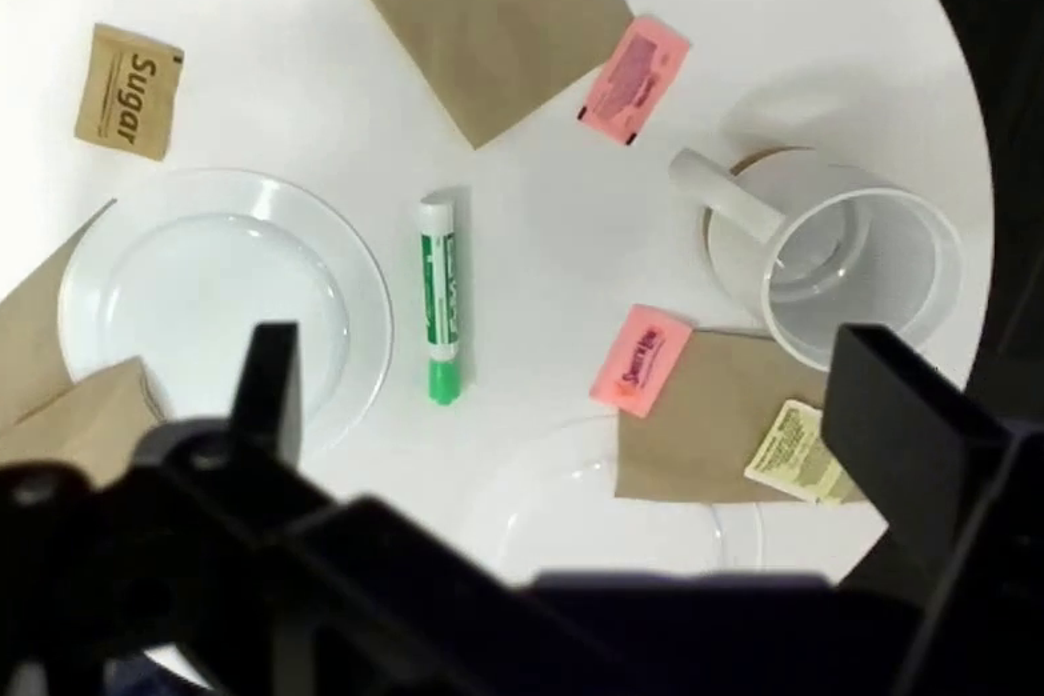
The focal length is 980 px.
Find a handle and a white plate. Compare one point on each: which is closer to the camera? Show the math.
Handle: pixel (704, 178), depth: about 45.8 cm
White plate: pixel (218, 251), depth: about 54.2 cm
Compare the depths: 45.8 < 54.2
Closer: handle
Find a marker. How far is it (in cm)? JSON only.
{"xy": [438, 204], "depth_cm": 52.6}
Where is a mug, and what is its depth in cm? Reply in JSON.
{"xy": [834, 248], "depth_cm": 53.2}
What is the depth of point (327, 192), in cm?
53.5
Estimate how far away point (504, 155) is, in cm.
53.1
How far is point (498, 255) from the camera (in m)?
0.548
